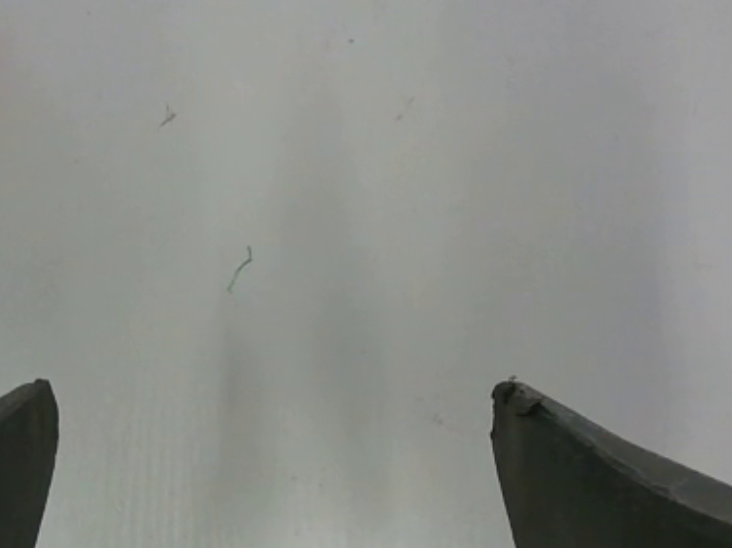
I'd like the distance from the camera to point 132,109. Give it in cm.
about 25.9 cm
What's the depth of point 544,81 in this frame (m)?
about 0.289 m
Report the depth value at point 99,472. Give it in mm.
about 236 mm
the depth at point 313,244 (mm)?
about 263 mm
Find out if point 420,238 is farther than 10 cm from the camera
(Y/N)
Y
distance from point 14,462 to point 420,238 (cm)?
about 17.5 cm
